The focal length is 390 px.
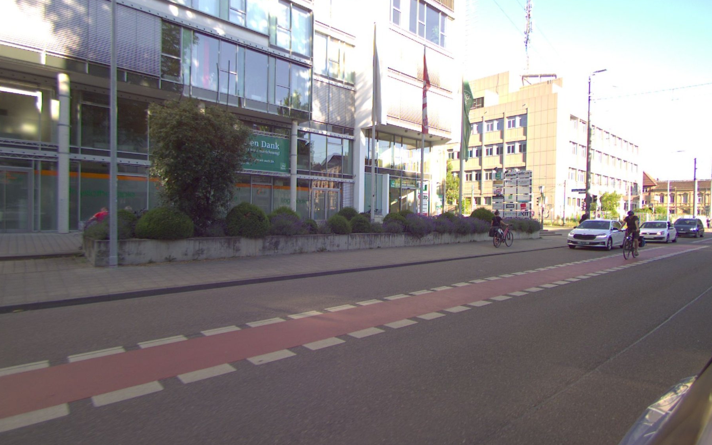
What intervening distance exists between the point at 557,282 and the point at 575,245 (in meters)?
12.1

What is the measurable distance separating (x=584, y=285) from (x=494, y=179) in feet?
61.7

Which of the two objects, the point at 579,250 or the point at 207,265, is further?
the point at 579,250

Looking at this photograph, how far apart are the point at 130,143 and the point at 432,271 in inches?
610

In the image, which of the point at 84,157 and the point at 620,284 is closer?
the point at 620,284

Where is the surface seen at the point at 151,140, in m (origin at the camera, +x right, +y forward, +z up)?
(-5.77, 10.84, 2.23)

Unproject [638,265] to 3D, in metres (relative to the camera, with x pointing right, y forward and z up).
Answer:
(8.70, 12.34, -1.28)

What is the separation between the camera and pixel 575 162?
237 feet

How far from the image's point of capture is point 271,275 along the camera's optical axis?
934 cm

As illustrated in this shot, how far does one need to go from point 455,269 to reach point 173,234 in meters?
7.79

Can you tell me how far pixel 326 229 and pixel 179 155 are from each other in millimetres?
5645

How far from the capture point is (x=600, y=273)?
34.8ft

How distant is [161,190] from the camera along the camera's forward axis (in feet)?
36.6

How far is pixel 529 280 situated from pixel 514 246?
9.74m

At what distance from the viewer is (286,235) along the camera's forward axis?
12889 mm

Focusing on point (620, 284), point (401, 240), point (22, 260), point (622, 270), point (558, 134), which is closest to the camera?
point (620, 284)

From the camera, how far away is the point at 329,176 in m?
26.0

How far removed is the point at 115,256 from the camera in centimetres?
937

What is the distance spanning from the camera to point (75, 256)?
35.2 ft

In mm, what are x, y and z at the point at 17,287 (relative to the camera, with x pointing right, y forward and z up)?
(-6358, 7228, -1173)

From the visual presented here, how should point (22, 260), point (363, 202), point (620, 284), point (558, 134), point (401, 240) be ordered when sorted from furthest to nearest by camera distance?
point (558, 134), point (363, 202), point (401, 240), point (22, 260), point (620, 284)

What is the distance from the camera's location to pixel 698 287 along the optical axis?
333 inches
